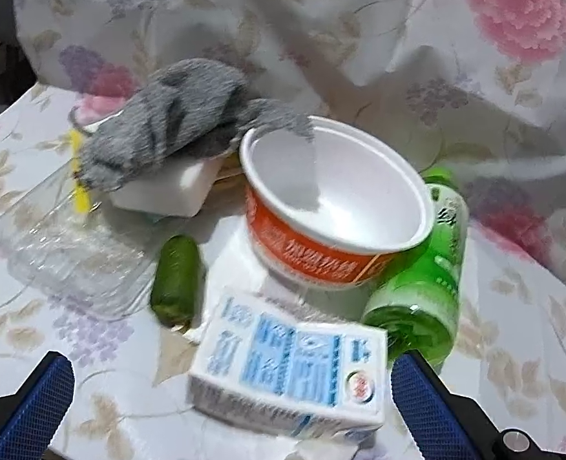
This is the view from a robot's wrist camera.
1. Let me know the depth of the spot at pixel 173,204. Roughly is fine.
28 cm.
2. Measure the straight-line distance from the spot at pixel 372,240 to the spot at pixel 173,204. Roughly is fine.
18 cm.
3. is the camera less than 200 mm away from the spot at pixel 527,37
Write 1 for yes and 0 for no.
0
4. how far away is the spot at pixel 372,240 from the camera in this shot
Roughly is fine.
35 cm.
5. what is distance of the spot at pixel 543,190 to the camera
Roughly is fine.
35 cm.
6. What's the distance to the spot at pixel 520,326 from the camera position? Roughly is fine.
31 cm.
